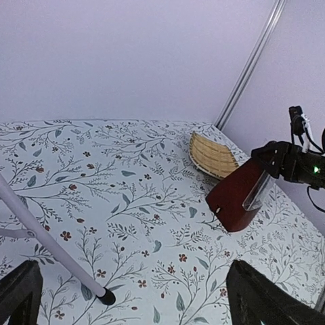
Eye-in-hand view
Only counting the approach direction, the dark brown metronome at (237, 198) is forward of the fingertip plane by 29.9 cm.
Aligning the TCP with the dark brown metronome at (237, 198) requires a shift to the right.
